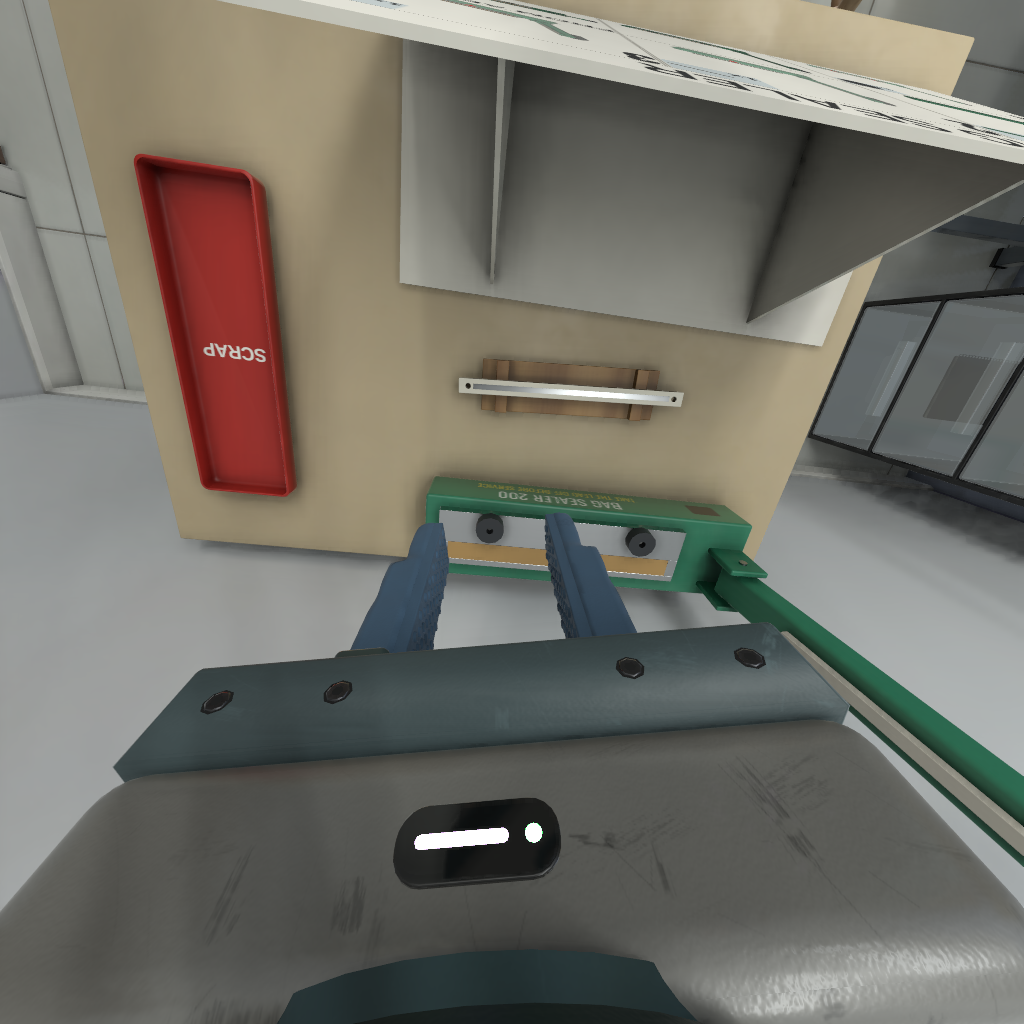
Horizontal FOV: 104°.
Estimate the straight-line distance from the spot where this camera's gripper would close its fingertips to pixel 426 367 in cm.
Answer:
29.0

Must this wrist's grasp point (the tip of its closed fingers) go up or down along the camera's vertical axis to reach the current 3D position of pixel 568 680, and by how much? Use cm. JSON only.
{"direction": "down", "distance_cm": 1.7}

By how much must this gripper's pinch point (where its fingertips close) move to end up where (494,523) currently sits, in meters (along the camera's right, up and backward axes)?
(-0.010, 0.000, -0.207)

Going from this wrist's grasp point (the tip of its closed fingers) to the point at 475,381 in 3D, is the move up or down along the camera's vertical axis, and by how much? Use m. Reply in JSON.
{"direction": "up", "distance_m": 0.138}

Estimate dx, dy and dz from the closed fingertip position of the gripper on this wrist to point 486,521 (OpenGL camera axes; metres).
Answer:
(-0.017, 0.002, -0.206)

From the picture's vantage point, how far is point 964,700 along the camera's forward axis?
1.313ft

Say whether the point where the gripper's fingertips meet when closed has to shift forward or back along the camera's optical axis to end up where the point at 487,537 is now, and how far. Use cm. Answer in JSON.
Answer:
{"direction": "forward", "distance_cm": 21.3}

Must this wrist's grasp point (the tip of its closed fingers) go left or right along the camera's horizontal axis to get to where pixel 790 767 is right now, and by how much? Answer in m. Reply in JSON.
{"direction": "right", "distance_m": 0.042}

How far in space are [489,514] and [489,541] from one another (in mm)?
26

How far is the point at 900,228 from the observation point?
0.24 metres

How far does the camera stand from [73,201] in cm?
96.0

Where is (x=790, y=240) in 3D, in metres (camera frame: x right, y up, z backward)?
(0.239, 0.233, -0.337)

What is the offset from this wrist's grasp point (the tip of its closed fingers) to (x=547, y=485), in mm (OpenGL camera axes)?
(47, 42, -287)

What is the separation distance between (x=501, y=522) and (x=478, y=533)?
24 mm

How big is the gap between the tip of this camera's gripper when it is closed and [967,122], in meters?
0.26

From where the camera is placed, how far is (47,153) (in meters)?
0.92

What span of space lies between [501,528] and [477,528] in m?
0.02

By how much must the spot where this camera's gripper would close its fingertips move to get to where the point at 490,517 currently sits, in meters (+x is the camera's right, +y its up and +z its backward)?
(-0.014, 0.006, -0.206)

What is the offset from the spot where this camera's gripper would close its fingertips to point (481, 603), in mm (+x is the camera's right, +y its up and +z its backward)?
(-28, -94, -287)

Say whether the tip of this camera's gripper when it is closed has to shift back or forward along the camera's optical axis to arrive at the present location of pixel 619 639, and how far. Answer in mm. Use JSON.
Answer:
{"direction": "back", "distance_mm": 89}
